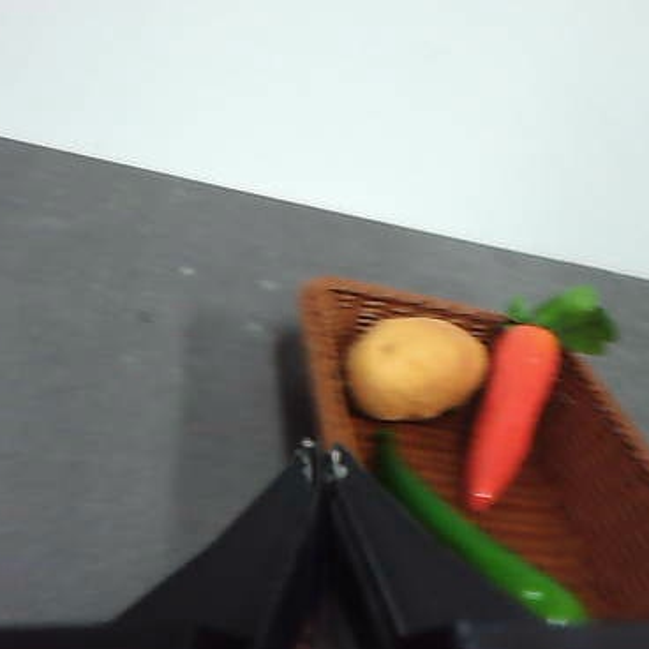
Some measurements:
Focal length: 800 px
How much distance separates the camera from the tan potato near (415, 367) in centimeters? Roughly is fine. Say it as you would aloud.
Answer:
forty-six centimetres
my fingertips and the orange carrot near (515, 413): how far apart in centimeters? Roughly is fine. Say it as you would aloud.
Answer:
thirty-five centimetres
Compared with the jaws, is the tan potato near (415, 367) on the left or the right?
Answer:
right
